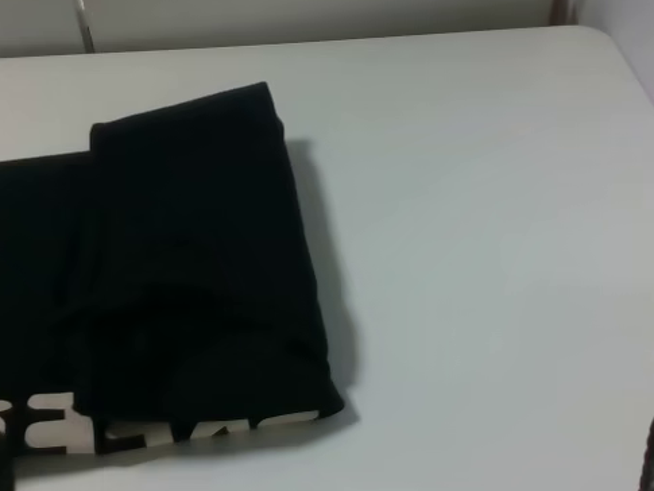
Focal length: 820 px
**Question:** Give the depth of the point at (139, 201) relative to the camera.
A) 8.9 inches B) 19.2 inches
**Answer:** B

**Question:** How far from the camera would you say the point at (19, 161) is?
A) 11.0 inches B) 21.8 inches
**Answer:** B

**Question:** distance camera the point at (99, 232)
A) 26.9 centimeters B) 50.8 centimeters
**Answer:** B

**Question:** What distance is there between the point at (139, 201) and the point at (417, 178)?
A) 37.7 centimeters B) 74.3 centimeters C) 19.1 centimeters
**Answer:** C

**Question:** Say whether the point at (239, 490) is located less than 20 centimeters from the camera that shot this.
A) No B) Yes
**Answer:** A

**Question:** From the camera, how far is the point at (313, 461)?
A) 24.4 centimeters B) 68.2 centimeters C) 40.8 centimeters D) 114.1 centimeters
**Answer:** C

